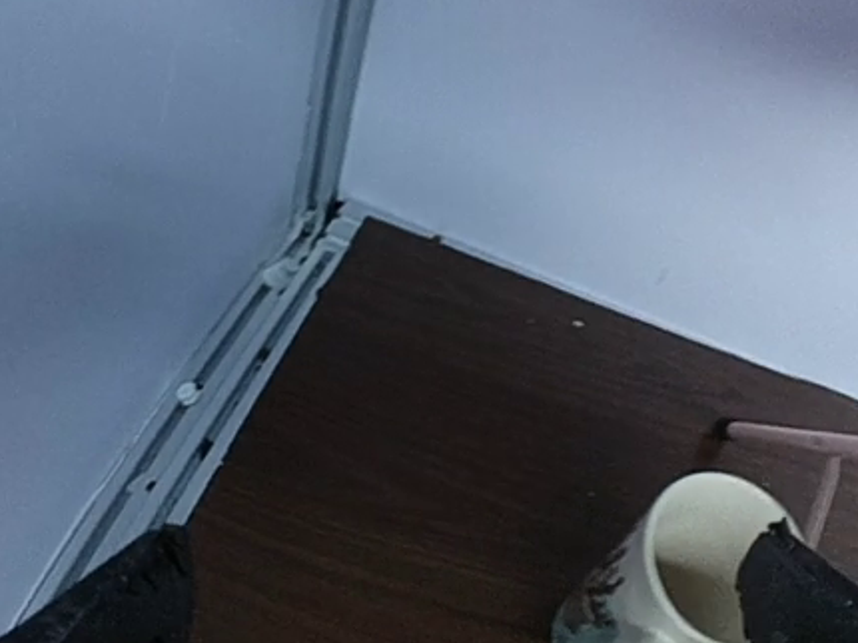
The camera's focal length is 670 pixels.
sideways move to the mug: right 8 centimeters
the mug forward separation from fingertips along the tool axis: 9 centimeters
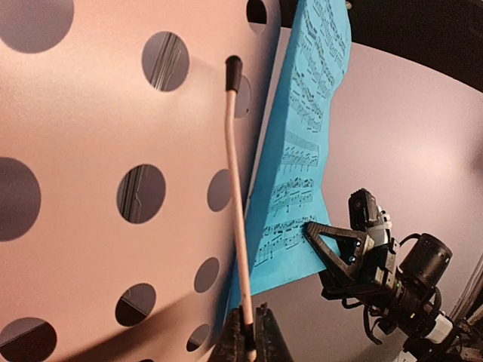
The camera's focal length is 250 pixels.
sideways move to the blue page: right 3 centimeters
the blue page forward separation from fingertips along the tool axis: 14 centimeters
